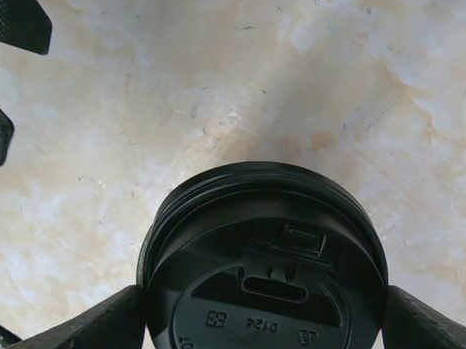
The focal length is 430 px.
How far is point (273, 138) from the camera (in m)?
0.242
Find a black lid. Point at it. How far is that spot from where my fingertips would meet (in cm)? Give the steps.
Where the fingertips would meet: pixel (263, 292), depth ≈ 14.9 cm
Black lid: pixel (261, 275), depth ≈ 12.9 cm
Forward = object depth - fingertip depth = 12.9 - 14.9 = -2.0 cm
Right of the fingertips ≈ 0.0 cm
Down from the fingertips ≈ -0.8 cm
Straight-line distance = √(forward² + right² + down²) = √((-2.0)² + 0.0² + (-0.8)²) = 2.2 cm
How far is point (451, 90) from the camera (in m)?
0.237
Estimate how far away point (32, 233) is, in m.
0.254
